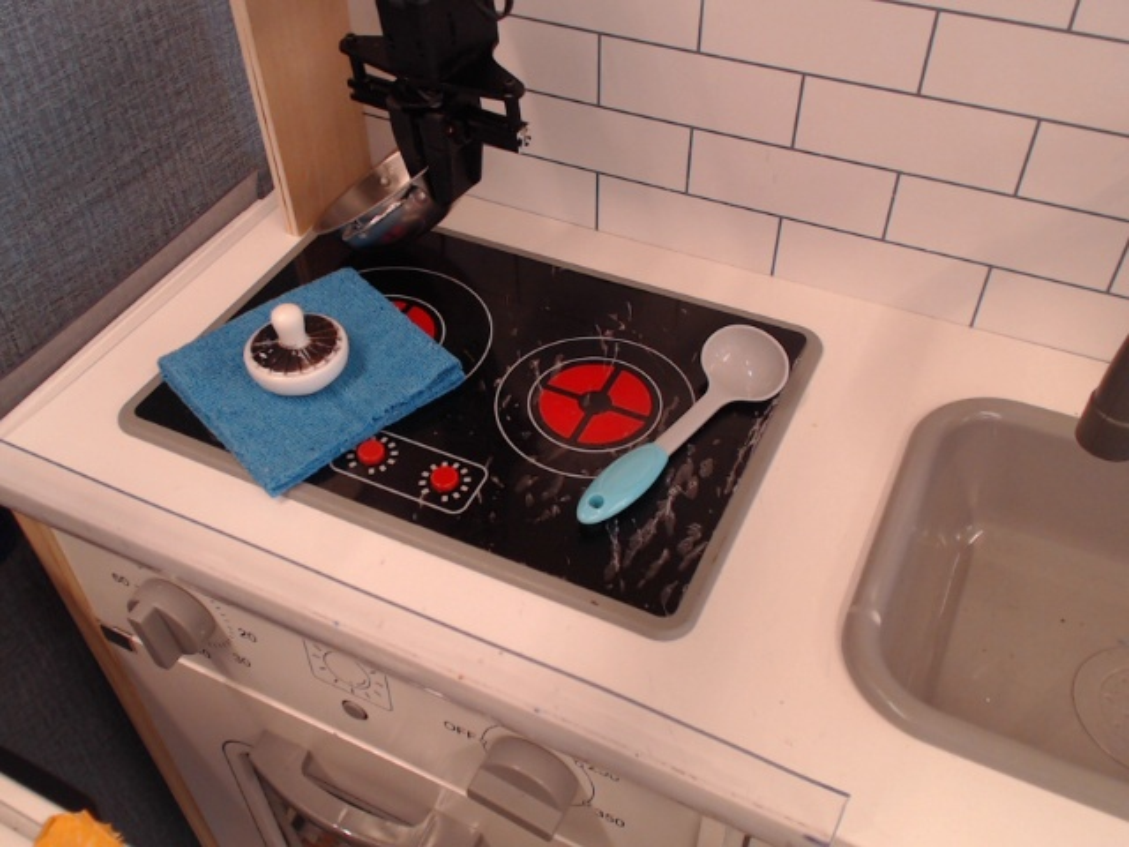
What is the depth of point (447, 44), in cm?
46.1
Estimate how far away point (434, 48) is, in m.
0.456
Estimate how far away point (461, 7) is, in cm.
46.0
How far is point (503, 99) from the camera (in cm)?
45.3
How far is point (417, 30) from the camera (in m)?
0.451
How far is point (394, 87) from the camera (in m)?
0.493
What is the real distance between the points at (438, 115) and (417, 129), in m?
0.025
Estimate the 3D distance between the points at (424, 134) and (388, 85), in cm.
2.9
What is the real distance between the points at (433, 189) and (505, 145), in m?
0.063
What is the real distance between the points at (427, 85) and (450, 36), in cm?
2.3
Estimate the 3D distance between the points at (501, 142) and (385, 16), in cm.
7.1
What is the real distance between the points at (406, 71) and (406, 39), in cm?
1.6
